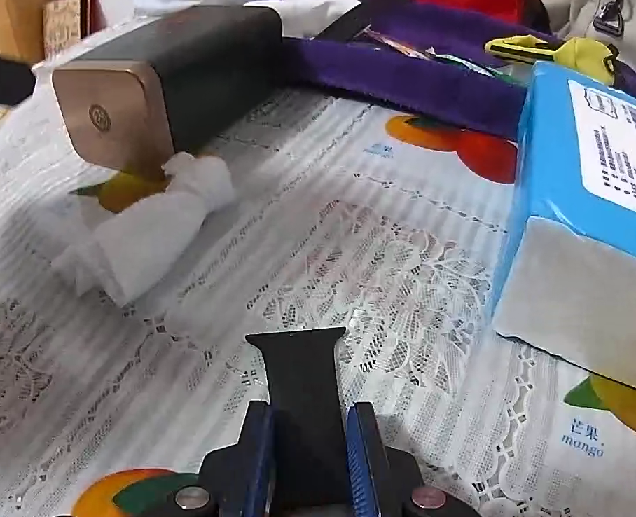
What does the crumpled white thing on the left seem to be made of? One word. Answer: Tissue
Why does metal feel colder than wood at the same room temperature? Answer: Metal conducts heat away from your skin faster than wood does.
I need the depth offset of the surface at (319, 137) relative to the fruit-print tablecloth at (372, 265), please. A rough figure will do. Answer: 3 inches.
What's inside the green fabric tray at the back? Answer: The fabric tray at the back is purple, not green, and it holds what look like some small colourful packets.
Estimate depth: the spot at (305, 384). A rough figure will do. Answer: 5 inches.
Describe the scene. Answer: A gripper reaches over a table covered with a white lacy cloth printed with colourful fruit. A crumpled white item and a dark box-shaped object with a copper-coloured end are on the left, and a blue and white package is on the right. Behind them are a purple fabric container, a yellow and black item and some other clutter.
